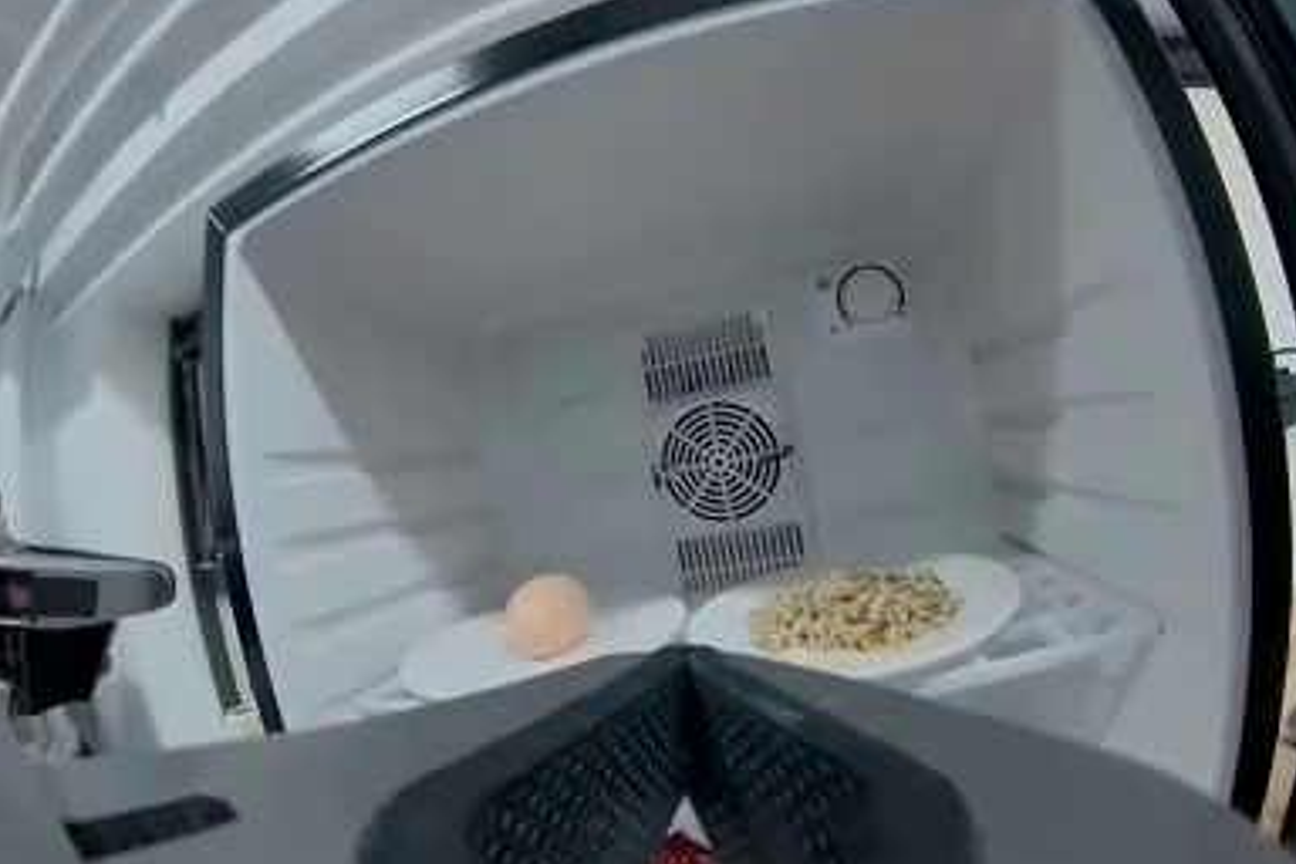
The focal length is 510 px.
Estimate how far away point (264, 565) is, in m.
0.18
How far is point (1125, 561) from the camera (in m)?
0.16
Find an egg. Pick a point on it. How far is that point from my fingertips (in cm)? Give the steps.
Where the fingertips would meet: at (662, 639), depth ≈ 10.7 cm
Egg: at (548, 609), depth ≈ 23.9 cm
Ahead = object depth − fingertip depth = 23.9 − 10.7 = 13.2 cm
Right of the fingertips ≈ -6.6 cm
Down from the fingertips ≈ 5.2 cm
Total distance = √(ahead² + right² + down²) = √(13.2² + (-6.6)² + 5.2²) = 15.6 cm
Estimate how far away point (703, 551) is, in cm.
34.6
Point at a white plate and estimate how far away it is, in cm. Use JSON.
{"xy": [977, 615], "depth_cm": 19.2}
